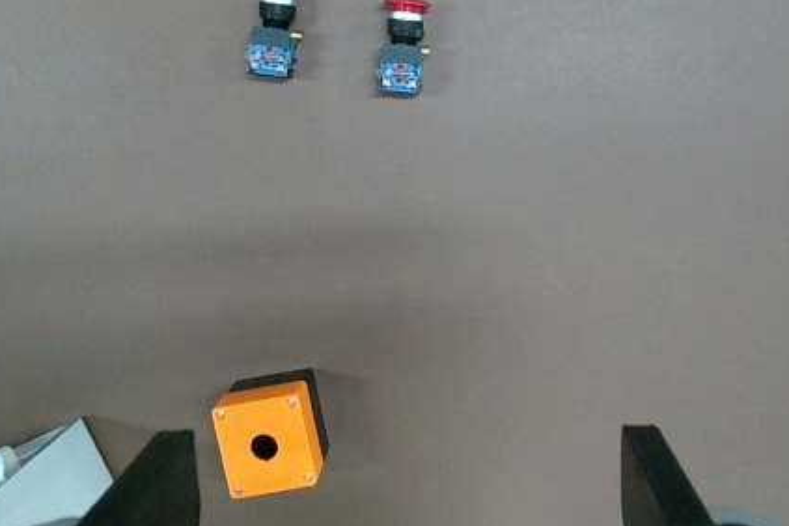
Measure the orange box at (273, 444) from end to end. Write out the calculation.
Physical size ≈ 9.7 cm
Edge pixels: (259, 377), (283, 490)
Size in the image = √((283 − 259)² + (490 − 377)²) = 116 px
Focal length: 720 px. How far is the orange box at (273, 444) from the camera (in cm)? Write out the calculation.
Depth = focal length × physical size / size in the image = 720 × 9.7 / 116 = 60.2 cm
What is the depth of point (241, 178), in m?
0.63
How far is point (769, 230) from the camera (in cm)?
63.2
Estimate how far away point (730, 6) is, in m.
0.61
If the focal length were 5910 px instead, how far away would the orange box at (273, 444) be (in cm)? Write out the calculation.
Depth = focal length × physical size / size in the image = 5910 × 9.7 / 116 = 494.2 cm
